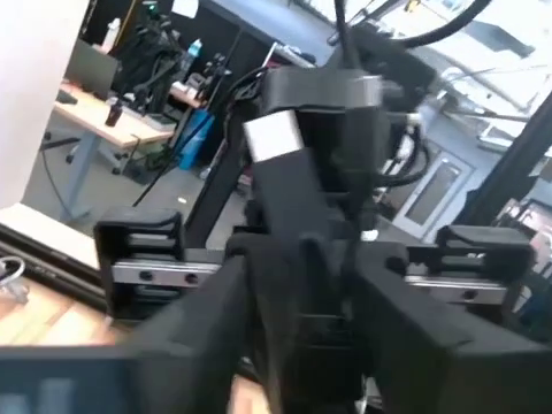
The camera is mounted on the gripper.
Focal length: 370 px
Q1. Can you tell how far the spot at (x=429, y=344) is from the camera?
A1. Approximately 65 millimeters

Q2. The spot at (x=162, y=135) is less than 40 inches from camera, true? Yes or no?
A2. No

